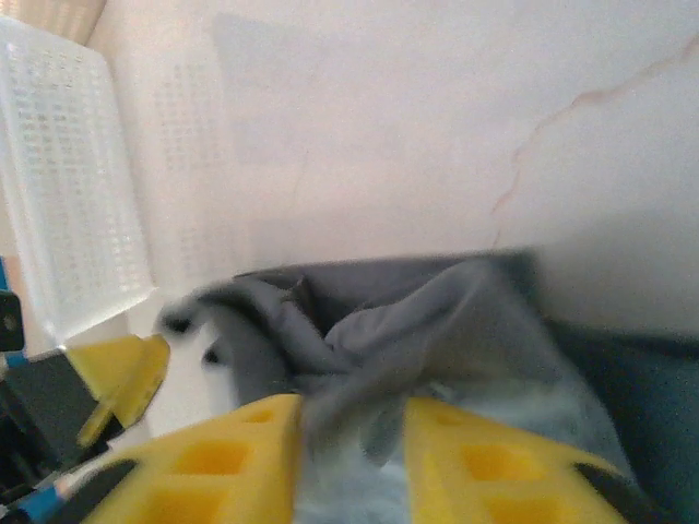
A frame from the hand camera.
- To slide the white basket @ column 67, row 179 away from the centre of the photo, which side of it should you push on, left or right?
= right
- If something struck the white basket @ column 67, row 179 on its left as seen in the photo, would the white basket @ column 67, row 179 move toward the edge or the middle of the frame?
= the middle
